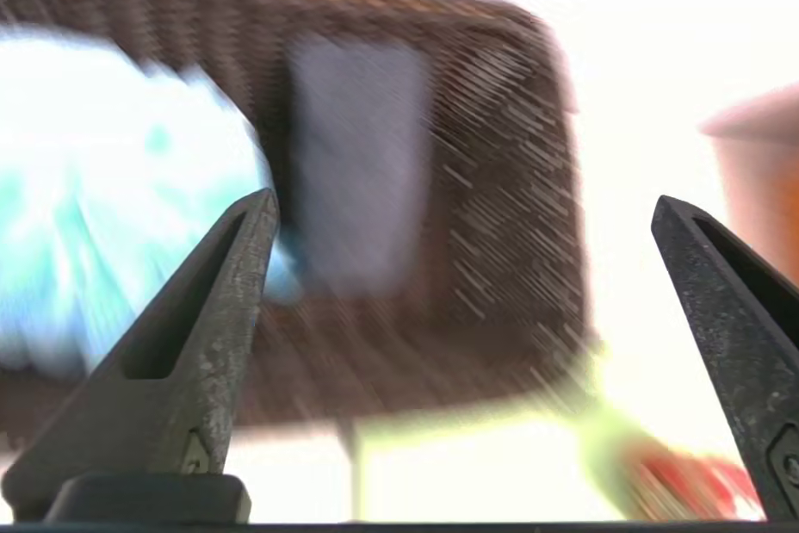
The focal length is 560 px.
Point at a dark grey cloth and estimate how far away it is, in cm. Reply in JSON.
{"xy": [361, 82], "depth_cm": 29.0}
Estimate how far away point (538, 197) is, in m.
0.281
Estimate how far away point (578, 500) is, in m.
0.336
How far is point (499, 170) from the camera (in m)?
0.305
